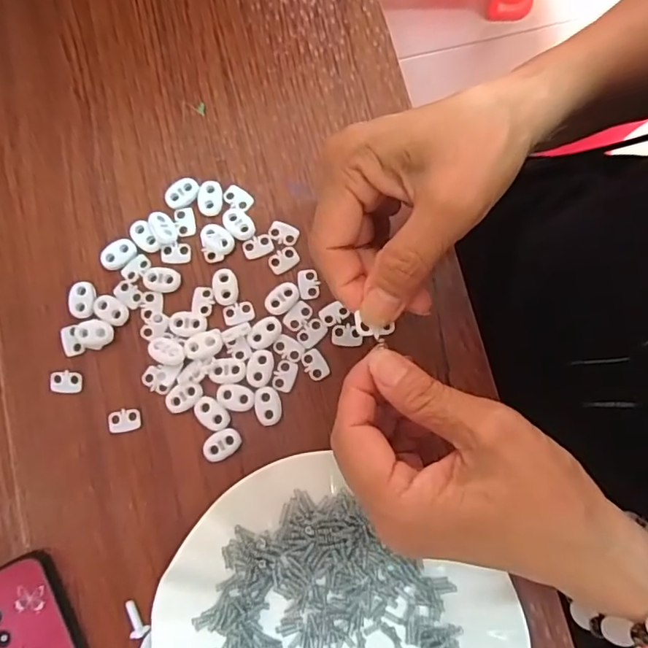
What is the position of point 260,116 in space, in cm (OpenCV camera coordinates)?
(-4.3, -14.0, 35.4)

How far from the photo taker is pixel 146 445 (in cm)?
31.2

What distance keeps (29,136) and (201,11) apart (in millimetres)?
144

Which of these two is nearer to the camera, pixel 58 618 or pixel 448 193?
pixel 448 193

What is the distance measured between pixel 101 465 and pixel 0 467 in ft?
0.199

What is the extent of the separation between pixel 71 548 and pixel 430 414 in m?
0.230

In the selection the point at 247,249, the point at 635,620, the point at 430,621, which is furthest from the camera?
the point at 247,249

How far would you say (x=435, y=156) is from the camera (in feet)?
0.698

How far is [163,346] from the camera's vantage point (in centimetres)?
31.6

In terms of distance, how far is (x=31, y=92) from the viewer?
1.156ft

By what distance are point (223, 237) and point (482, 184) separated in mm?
176

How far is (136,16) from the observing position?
36.1 cm

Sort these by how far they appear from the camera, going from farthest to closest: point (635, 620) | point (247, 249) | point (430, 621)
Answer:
1. point (247, 249)
2. point (430, 621)
3. point (635, 620)

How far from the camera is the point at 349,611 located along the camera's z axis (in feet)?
0.953

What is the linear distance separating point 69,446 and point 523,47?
3.242 ft

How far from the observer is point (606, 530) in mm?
193

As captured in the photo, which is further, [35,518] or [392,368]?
[35,518]

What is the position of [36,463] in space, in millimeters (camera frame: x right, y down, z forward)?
(-171, 83, 312)

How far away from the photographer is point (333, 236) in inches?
9.04

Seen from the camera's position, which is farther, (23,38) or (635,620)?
(23,38)

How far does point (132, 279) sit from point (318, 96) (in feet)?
0.572

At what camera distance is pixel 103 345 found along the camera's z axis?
318mm

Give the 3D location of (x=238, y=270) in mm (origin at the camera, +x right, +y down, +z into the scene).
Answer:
(-53, -34, 329)
